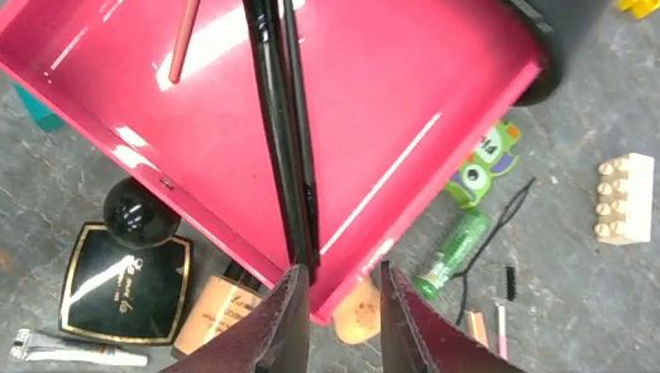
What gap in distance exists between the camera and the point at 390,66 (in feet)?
0.83

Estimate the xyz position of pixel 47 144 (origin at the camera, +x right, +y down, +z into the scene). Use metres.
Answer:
(-0.167, -0.024, 0.330)

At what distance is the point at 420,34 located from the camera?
0.25m

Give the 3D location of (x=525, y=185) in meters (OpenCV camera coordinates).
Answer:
(0.146, -0.001, 0.402)

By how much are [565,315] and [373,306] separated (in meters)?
0.17

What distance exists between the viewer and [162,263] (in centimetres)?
31.4

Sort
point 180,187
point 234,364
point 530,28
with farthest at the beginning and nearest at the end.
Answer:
point 180,187 → point 530,28 → point 234,364

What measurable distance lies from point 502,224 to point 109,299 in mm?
265

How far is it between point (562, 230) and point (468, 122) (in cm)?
21.0

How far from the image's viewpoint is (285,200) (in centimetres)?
24.0

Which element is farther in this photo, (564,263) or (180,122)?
(564,263)

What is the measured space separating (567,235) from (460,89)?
0.21 meters

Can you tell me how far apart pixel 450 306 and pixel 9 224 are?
0.914 feet

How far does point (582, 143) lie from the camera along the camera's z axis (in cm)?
42.1

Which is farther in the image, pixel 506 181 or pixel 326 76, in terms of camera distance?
pixel 506 181

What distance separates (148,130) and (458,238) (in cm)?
21.2

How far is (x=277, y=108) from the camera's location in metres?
0.24

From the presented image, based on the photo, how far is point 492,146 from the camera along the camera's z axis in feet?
1.25

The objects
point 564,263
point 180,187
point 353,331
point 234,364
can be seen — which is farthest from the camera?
point 564,263

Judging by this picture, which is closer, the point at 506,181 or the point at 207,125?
the point at 207,125

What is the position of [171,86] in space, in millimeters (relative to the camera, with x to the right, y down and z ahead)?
(-69, -44, 246)

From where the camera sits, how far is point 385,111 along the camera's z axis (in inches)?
9.92

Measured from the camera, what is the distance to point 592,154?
0.42m
